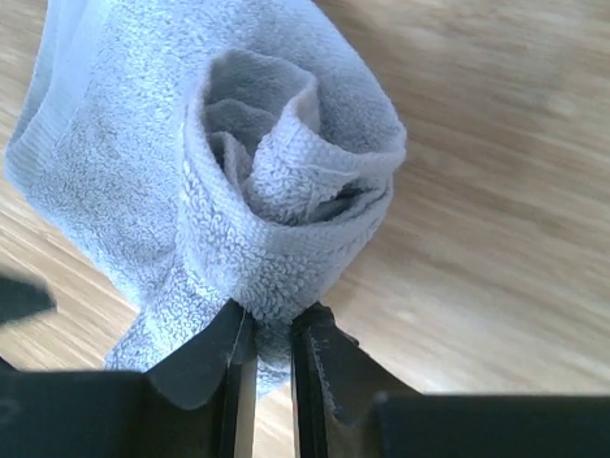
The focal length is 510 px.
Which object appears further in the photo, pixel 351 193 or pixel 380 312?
pixel 380 312

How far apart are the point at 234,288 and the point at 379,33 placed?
7.7 centimetres

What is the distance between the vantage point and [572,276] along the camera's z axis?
0.136 metres

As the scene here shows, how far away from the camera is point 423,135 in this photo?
0.141m

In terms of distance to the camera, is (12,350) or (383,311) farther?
(12,350)

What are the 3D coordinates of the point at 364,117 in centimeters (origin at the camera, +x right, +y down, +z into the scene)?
(1.6, -2.9, 13.5)

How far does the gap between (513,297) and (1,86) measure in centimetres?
23.1

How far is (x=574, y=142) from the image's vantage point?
124 mm

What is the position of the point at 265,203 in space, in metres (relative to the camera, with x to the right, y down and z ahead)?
(-0.009, -0.006, 0.117)

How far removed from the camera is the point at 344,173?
4.57 inches

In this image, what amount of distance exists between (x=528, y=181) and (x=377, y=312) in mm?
64

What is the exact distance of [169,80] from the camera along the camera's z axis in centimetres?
16.0

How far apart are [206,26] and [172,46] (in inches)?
0.55

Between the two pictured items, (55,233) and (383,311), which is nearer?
(383,311)

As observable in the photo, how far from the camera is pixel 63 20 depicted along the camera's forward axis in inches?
6.91

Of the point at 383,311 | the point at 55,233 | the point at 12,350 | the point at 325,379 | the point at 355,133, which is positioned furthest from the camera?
the point at 12,350

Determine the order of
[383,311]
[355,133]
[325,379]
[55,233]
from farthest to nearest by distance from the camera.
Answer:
[55,233] > [383,311] > [355,133] > [325,379]

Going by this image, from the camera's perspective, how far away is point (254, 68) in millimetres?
139

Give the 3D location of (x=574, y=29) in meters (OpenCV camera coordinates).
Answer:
(0.060, -0.045, 0.116)

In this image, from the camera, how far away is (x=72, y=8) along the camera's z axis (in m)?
0.172

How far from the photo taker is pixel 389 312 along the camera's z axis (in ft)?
0.553

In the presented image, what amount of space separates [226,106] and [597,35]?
0.090 m
